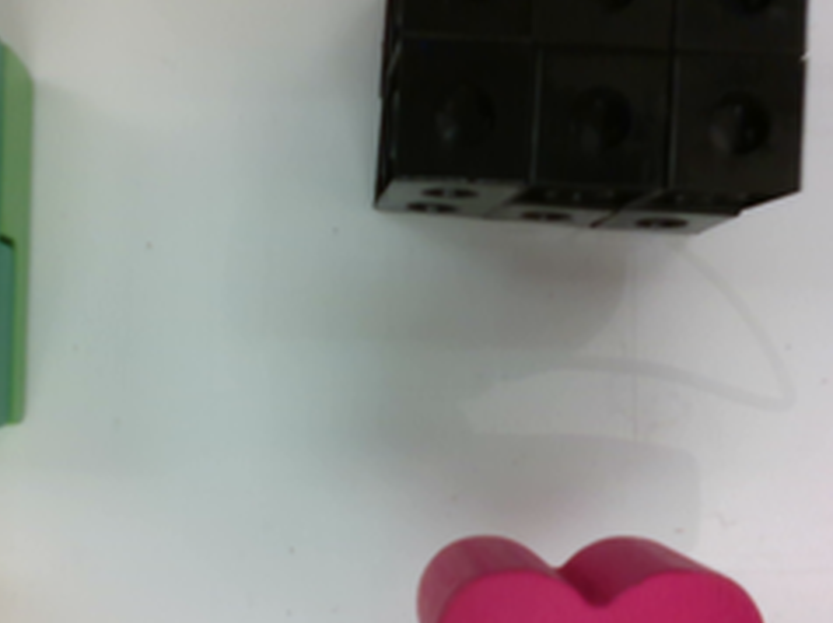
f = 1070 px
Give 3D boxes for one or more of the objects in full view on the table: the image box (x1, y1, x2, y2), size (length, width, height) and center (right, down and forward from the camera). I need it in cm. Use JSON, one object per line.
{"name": "black cube block", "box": [378, 38, 536, 217], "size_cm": [2.1, 2.0, 3.7], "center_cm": [0.4, -2.7, 17.3]}

